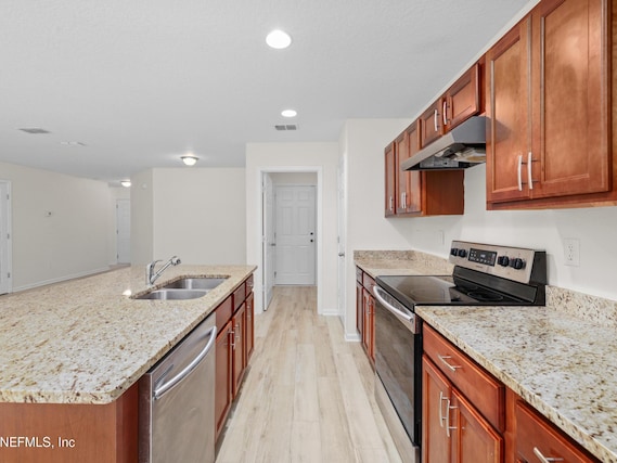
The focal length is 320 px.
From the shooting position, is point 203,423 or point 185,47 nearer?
point 203,423

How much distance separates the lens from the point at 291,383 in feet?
8.58

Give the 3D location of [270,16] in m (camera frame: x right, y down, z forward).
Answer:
(-0.21, -1.20, 1.81)

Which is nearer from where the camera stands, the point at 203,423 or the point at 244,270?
the point at 203,423

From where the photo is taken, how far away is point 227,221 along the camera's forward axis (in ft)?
22.9

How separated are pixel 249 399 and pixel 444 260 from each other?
1896 millimetres

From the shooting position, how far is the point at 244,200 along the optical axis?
22.7ft

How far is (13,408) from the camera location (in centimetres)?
80

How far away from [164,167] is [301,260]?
349 centimetres

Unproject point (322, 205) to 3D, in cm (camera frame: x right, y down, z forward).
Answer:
(20, -37, 462)

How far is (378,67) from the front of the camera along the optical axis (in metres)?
2.41

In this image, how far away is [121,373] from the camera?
84cm

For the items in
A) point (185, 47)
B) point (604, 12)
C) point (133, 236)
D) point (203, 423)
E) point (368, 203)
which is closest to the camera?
point (604, 12)

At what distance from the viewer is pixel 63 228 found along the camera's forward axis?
287 inches

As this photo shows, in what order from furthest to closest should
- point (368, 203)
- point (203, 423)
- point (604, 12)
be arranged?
point (368, 203), point (203, 423), point (604, 12)

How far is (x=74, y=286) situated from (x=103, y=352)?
4.27 feet

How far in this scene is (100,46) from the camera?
2.07m

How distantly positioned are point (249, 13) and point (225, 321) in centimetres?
176

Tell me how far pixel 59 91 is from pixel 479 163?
3.46 m

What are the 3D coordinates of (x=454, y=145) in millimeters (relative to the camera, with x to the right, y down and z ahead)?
(768, -450, 1710)

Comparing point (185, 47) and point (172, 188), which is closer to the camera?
point (185, 47)

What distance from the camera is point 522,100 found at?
1314 millimetres

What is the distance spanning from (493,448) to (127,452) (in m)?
1.03
